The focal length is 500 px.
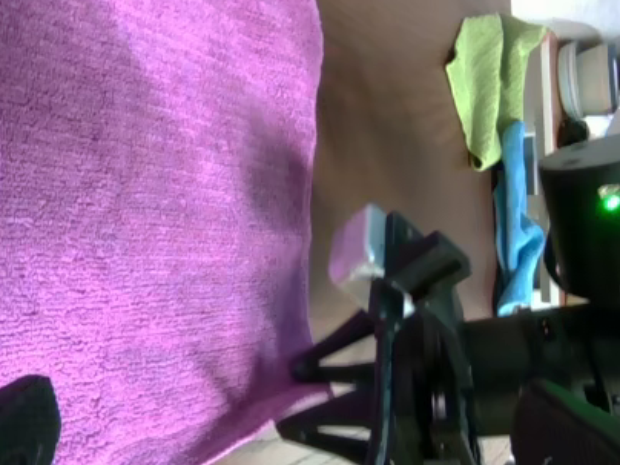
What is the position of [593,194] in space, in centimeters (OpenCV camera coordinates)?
(10.6, -1.4, 19.2)

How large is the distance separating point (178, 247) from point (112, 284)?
4.3 cm

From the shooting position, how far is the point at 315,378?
305mm

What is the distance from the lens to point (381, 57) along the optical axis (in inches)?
17.96

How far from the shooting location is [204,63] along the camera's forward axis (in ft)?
0.899

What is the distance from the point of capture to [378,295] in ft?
0.672

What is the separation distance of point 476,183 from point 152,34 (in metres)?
0.532

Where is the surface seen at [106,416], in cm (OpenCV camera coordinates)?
(-9.1, 8.2, 21.6)

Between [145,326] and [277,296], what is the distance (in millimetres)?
104

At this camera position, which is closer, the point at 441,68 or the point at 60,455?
the point at 60,455

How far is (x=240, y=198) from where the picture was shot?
29.5cm

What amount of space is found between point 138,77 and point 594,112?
4.161 ft

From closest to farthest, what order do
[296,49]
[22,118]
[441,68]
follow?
[22,118], [296,49], [441,68]

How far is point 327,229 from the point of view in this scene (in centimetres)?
37.6

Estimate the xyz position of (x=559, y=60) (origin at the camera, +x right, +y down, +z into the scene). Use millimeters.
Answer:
(604, -419, 1237)

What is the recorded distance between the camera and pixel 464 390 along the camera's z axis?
21.8 cm

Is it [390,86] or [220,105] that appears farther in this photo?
[390,86]

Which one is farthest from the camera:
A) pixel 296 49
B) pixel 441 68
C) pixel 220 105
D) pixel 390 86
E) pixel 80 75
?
pixel 441 68

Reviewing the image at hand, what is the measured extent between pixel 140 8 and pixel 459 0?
52.8 centimetres

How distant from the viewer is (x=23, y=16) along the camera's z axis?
0.630 feet

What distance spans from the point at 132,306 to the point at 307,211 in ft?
0.510

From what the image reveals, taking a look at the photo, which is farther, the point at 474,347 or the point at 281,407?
the point at 281,407

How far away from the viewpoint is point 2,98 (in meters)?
0.185
